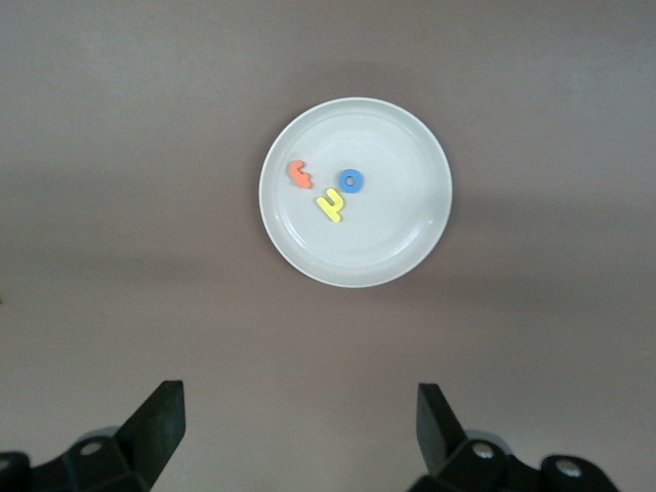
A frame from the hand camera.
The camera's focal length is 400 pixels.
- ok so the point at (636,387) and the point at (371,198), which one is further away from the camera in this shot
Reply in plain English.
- I think the point at (636,387).
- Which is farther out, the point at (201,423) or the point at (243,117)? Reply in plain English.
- The more distant is the point at (201,423).
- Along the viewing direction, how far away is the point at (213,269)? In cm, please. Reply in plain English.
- Its depth is about 46.1 centimetres.
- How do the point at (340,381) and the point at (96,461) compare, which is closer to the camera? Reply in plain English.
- Should be the point at (96,461).
